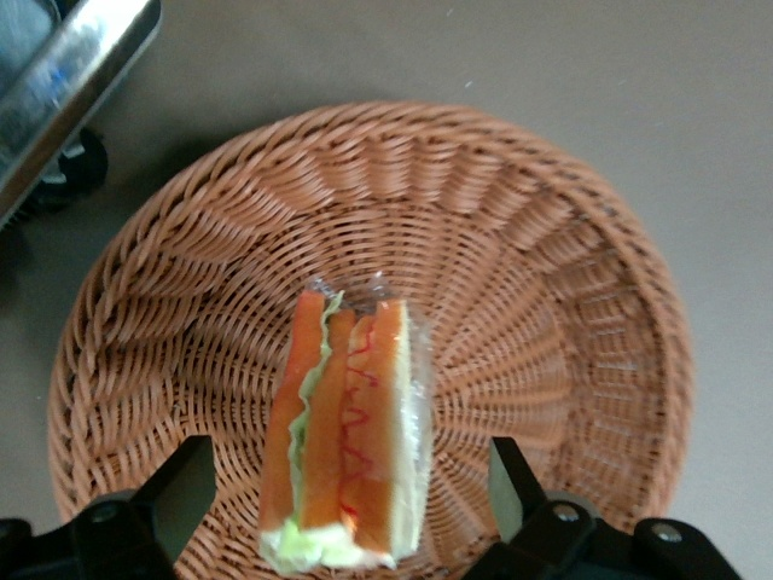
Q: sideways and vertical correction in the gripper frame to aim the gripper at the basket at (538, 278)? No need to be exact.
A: Move the gripper 9 cm right and 5 cm up.
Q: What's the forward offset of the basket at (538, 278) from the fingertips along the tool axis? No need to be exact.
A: The basket at (538, 278): 10 cm.
